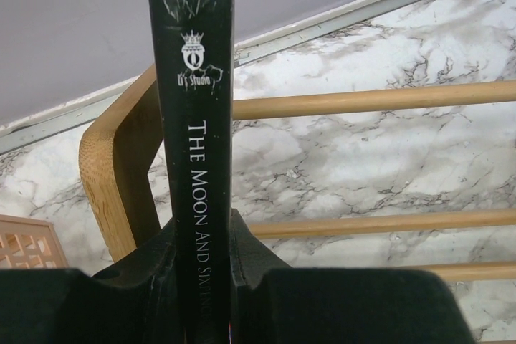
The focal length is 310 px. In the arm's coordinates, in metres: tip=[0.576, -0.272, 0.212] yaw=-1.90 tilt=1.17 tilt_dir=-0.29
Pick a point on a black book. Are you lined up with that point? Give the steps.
Black book: pixel (192, 23)
Where the gripper would land if lowered vertically: (208, 214)
Gap right in the image ~ 0.008 m, ignoring height (the point only appears left of the landing spot because of the viewpoint)
Gap up in the image ~ 0.020 m
Image right, in the arm's axes = (cos(yaw), sin(yaw)) = (cos(-1.90), sin(-1.90)) = (-0.323, -0.946)
Image up, in the arm's axes = (-sin(yaw), cos(yaw)) = (0.946, -0.323)
Move = gap right * image right + gap up * image up = 0.008 * (-0.323, -0.946) + 0.020 * (0.946, -0.323) = (0.016, -0.014) m
Target = tip + move = (0.576, -0.272) + (0.016, -0.014) = (0.592, -0.286) m
Length of the move = sqrt(0.016**2 + (-0.014)**2) = 0.021 m
Lined up (within 0.02 m)? 0.021 >= 0.02, so no
